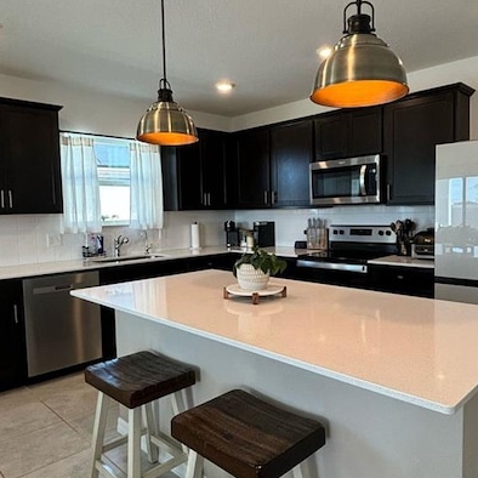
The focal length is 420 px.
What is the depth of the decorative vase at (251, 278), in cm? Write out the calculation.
Edges: (236, 278), (270, 278)
Actual size ≈ 17.5 cm
Size in pixels = 270 - 236 = 34 px
Depth = focal length × actual size / size in pixels = 420 × 17.5 / 34 = 216.2 cm
